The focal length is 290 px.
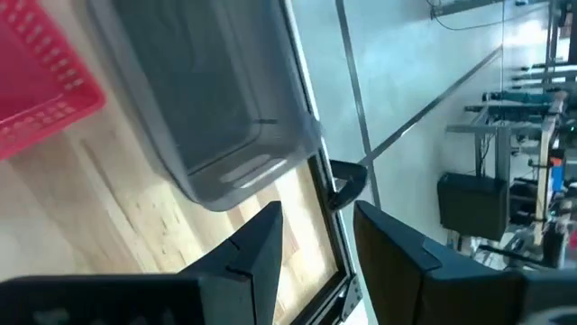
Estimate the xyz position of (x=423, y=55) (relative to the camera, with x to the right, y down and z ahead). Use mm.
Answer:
(1077, -895, 2415)

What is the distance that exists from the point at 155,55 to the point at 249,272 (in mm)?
273

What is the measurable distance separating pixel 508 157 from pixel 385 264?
3.349m

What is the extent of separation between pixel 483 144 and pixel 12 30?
11.787ft

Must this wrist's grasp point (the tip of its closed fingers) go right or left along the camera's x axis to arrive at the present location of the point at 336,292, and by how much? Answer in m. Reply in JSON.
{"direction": "right", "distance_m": 0.063}

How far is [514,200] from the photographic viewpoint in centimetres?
302.7

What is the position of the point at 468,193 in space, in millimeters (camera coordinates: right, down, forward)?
(1671, 288, 2778)

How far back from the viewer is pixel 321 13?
59.93 inches

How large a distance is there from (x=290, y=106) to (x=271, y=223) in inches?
9.37

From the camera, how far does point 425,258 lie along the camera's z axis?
0.065 metres

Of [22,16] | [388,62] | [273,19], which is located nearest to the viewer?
[22,16]

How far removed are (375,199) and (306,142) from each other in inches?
74.69

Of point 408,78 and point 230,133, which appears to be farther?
point 408,78

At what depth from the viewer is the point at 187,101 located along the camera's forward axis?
0.968 feet

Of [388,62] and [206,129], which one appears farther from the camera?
[388,62]

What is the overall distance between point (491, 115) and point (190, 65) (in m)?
3.665

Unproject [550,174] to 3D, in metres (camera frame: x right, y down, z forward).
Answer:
(2.370, 0.104, 2.672)

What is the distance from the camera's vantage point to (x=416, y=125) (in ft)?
7.991

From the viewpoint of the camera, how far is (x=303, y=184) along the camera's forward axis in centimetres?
43.6

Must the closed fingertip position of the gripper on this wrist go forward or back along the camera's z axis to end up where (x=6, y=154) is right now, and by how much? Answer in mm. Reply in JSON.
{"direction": "forward", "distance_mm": 69}

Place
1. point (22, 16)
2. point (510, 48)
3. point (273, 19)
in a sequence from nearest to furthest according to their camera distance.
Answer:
point (22, 16)
point (273, 19)
point (510, 48)

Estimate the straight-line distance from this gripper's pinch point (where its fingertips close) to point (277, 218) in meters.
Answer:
0.027

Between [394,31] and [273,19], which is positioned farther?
[394,31]

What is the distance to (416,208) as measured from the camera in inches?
102.92

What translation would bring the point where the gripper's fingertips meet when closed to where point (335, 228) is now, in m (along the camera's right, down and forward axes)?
(0.057, 0.085, 0.357)

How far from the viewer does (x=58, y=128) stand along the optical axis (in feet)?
0.613

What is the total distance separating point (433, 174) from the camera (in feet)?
9.245
